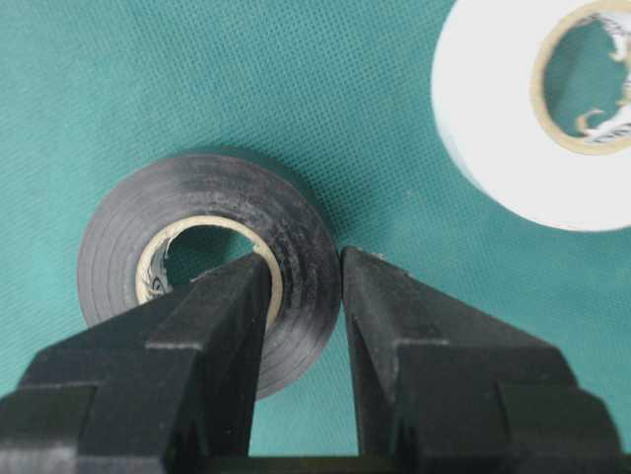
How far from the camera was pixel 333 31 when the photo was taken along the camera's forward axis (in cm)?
16.3

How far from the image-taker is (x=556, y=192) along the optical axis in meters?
0.158

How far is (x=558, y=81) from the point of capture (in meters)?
0.167

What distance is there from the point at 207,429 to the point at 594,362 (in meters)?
0.136

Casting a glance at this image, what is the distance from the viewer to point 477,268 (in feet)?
0.591

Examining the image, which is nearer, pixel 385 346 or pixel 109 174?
pixel 385 346

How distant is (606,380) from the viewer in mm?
190

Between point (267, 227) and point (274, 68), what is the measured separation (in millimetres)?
44

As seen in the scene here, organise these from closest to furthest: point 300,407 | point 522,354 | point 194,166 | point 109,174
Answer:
1. point 522,354
2. point 194,166
3. point 109,174
4. point 300,407

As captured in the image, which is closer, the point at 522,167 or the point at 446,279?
the point at 522,167

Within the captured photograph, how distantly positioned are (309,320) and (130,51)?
82 mm

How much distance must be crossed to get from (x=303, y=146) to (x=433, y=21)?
0.046m

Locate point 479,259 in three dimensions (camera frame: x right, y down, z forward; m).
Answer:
(0.047, 0.004, 0.180)

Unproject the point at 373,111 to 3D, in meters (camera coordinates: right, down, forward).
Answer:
(0.016, -0.035, 0.168)

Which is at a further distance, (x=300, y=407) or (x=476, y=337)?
(x=300, y=407)

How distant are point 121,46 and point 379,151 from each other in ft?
0.235

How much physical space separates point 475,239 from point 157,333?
108mm

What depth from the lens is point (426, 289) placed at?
117 millimetres

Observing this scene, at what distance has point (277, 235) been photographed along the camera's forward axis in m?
0.151

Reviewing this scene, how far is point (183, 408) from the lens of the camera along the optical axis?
79 mm

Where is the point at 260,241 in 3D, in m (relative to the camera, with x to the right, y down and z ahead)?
(-0.012, -0.001, 0.152)

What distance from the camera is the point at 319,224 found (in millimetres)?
151

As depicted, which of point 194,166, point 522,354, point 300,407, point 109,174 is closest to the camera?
point 522,354
